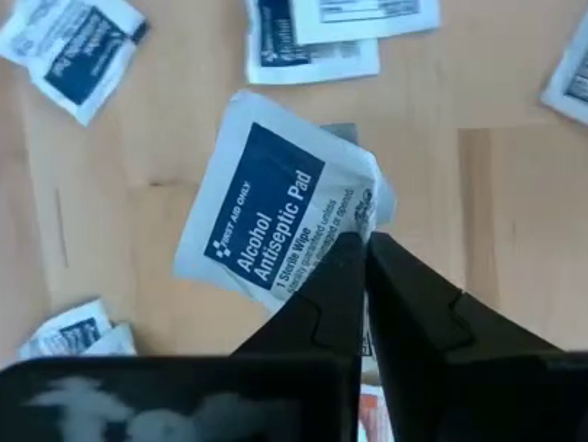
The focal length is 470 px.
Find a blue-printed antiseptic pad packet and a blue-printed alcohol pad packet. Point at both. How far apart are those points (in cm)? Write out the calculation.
Blue-printed antiseptic pad packet: pixel (294, 189), depth ≈ 11.7 cm
Blue-printed alcohol pad packet: pixel (74, 29), depth ≈ 19.3 cm
Difference across the image ≈ 11.6 cm
Depth difference = 19.3 − 11.7 = 7.6 cm
Straight-line distance = √(difference across the image² + depth difference²) = √(11.6² + 7.6²) = 13.9 cm
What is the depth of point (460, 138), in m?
0.175
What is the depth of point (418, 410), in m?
0.068
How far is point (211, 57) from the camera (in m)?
0.187
